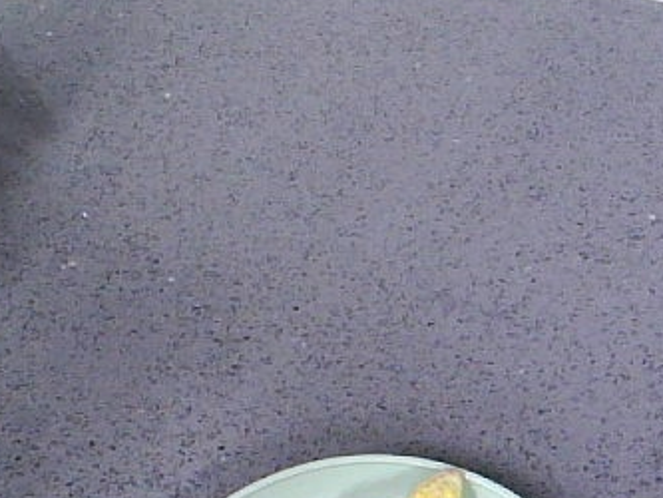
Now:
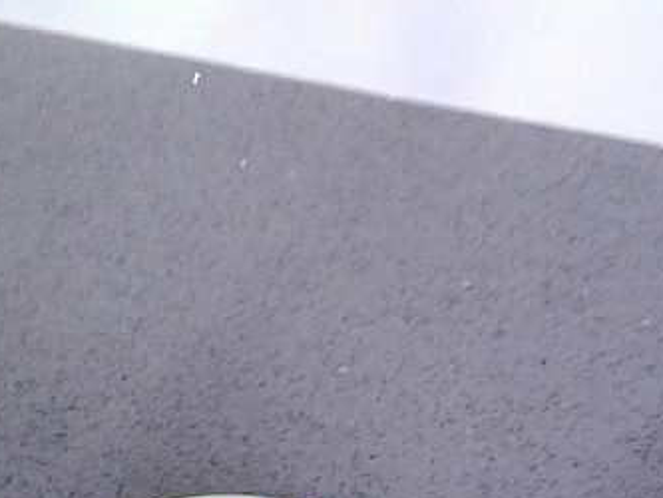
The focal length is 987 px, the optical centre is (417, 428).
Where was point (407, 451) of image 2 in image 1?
[577, 408]
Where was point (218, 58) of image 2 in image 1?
out of view
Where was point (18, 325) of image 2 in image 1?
[195, 245]
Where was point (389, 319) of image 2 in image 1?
[566, 256]
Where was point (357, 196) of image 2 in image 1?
[539, 107]
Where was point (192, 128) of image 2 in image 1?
[367, 21]
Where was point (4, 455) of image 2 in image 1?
[184, 385]
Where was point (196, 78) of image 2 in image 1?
out of view
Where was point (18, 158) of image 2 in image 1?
[192, 54]
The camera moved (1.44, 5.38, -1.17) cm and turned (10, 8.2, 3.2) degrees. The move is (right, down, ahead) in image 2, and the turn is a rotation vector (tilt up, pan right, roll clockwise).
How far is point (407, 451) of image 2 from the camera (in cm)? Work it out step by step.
In image 1: (577, 408)
Lens distortion: small
Corrected for the turn = (577, 408) rotated by (-10, -8.2, -3.2) degrees = (439, 576)
Parallax in y = 576 - 451 = 125 px
Pixels from centre = 576 - 428 = 148 px
Depth = (focal length * move down - pixels from centre * move ahead) / parallax = (987 * 5.38 - 148 * (-1.17)) / 125 = (5310.06 - (-173.16)) / 125 = 5483.22 / 125 = 43.9 cm
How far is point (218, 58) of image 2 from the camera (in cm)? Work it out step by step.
In image 1: out of view, so can't triangulate
Depth by eye: about 63.2 cm
